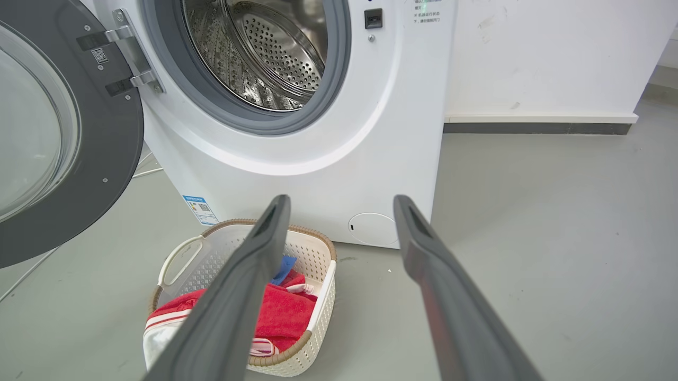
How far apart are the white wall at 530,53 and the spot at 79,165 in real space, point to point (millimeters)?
Close to 1128 millimeters.
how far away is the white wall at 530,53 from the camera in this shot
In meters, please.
0.769 meters from the camera.
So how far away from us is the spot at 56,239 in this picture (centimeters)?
It's roughly 42.2 centimeters from the lens.
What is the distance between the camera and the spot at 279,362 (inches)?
It's 13.6 inches away.
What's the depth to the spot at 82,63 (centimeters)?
It's about 37.7 centimeters away.
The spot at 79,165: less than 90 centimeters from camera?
Yes
